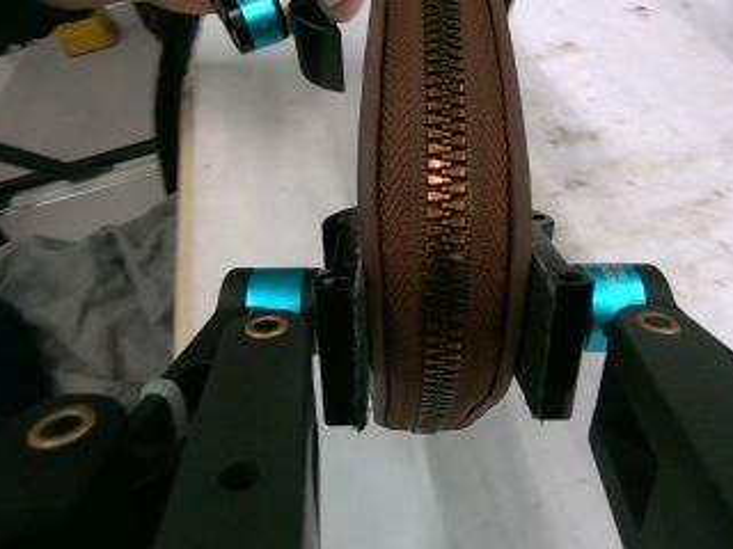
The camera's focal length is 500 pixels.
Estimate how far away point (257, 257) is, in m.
0.212
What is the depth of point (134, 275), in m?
0.321
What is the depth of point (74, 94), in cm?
176.9
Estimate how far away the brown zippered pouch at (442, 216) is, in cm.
8.8
